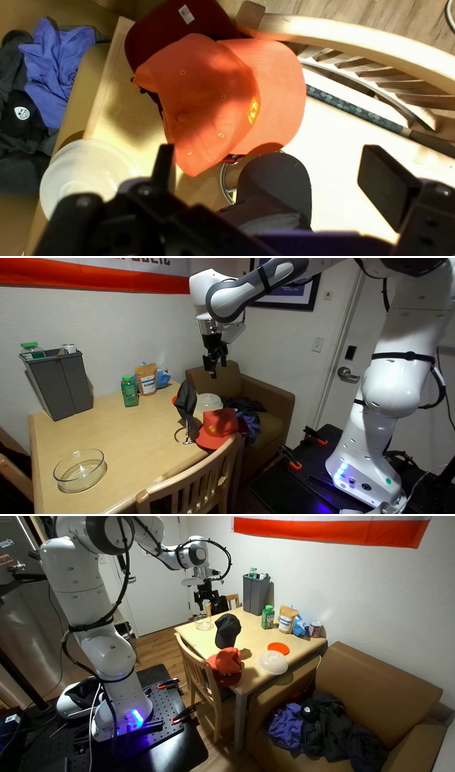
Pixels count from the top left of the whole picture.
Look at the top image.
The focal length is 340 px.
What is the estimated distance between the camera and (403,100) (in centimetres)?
71.9

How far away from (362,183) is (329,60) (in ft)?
1.813

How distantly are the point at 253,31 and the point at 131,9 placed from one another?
1.038 meters

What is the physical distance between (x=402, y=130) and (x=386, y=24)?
52.6 cm

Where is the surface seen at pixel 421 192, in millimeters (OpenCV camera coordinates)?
(66, 22, 122)

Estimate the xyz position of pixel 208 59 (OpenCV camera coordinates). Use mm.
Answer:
(-25, -87, 423)

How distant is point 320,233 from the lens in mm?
100

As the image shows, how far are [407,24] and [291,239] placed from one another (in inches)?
52.57

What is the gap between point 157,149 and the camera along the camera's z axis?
0.601 metres

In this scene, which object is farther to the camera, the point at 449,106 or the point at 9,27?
the point at 9,27

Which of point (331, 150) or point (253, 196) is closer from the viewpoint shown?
point (253, 196)

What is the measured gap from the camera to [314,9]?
4.073 ft

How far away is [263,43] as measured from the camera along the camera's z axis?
0.487 m

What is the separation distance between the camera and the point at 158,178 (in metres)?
0.124

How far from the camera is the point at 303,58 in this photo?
72.9 cm

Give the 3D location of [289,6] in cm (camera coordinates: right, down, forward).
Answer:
(22.7, -44.3, 124.9)

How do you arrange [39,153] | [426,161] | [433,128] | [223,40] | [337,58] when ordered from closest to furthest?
1. [223,40]
2. [426,161]
3. [337,58]
4. [433,128]
5. [39,153]

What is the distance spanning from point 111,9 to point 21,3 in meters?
0.479

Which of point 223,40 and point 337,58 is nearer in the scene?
point 223,40

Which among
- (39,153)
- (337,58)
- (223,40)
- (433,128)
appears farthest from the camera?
(39,153)

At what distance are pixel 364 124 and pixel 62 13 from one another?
809 millimetres

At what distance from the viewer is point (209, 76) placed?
16.10 inches

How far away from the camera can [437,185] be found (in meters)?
0.123
